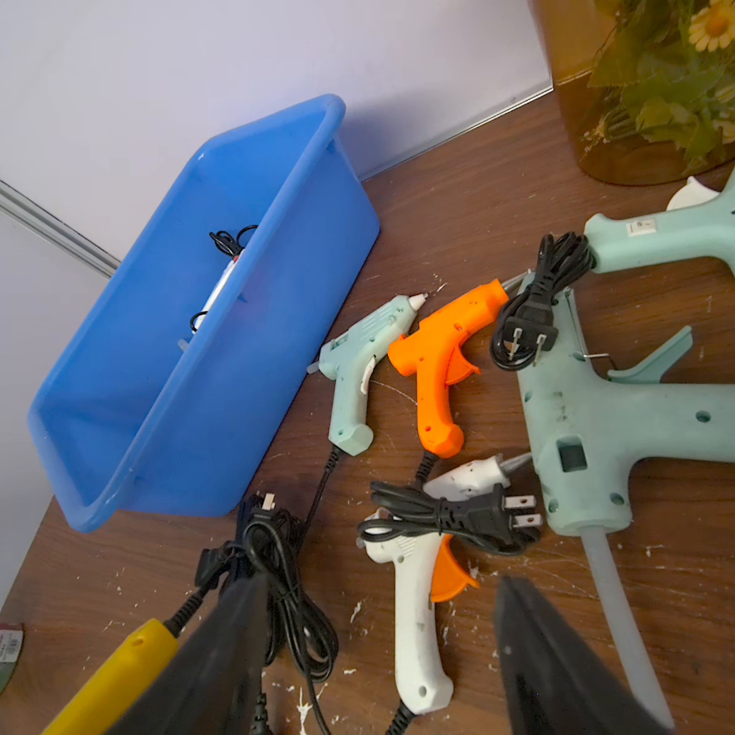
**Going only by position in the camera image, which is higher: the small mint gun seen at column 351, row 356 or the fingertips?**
The small mint gun seen at column 351, row 356

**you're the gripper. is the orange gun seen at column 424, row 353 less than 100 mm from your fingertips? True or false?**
False

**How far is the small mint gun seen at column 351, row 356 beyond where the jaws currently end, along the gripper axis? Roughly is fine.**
270 mm

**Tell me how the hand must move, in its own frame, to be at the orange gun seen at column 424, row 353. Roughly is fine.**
Right 40 mm; down 43 mm; forward 228 mm

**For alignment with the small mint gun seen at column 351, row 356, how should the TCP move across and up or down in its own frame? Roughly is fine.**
Left 19 mm; down 65 mm

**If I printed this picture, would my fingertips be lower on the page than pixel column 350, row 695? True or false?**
False

